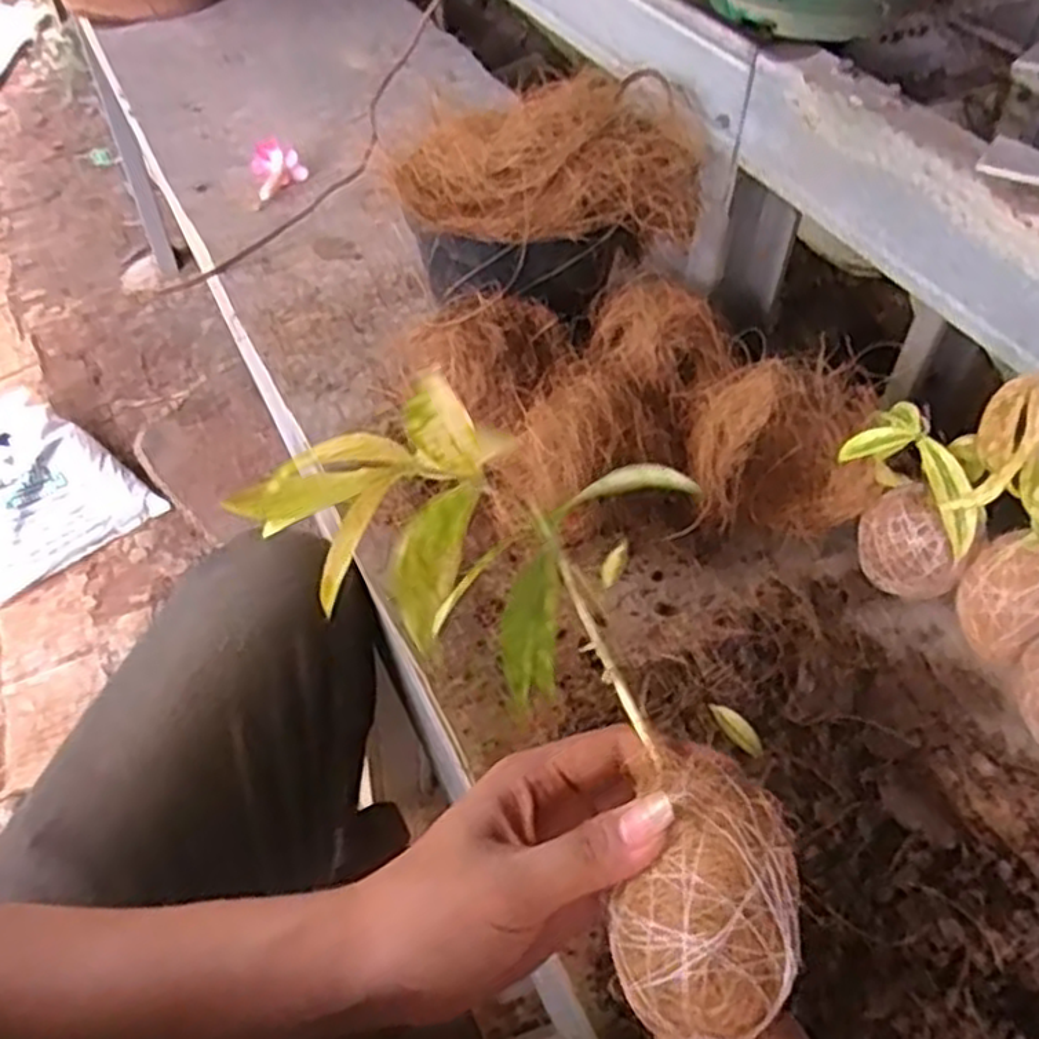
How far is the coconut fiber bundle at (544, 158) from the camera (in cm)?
62.1
